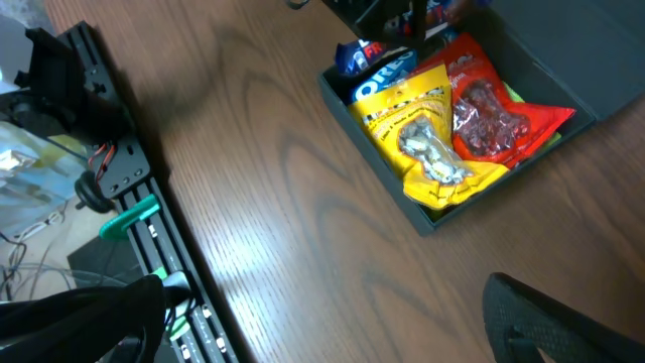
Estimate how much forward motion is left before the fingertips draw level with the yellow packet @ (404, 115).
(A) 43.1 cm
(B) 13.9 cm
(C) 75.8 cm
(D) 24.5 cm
(D)
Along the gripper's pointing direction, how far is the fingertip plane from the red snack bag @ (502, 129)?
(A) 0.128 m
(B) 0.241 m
(B)
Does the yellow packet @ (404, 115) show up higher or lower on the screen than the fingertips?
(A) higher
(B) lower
(A)
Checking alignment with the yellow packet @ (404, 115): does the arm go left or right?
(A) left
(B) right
(B)
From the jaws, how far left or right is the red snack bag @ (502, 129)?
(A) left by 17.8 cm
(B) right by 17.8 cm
(B)
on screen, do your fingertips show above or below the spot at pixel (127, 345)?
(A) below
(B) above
(B)
